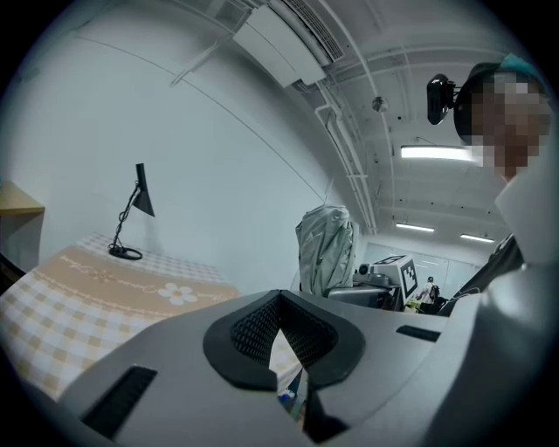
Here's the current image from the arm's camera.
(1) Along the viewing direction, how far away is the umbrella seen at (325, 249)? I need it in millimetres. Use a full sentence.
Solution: From where the picture was taken, the umbrella seen at (325, 249) is about 155 millimetres away.
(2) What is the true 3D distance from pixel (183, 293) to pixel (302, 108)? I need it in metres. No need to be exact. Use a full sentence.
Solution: The direct distance between pixel (183, 293) and pixel (302, 108) works out to 2.59 metres.
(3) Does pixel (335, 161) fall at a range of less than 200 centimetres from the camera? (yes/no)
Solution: No
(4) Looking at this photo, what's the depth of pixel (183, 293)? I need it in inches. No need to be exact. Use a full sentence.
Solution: In this image, the depth of pixel (183, 293) is roughly 20 inches.
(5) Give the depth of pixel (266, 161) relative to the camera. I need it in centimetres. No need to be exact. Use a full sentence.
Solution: The depth of pixel (266, 161) is 138 centimetres.
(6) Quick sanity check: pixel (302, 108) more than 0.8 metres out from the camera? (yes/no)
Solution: Yes
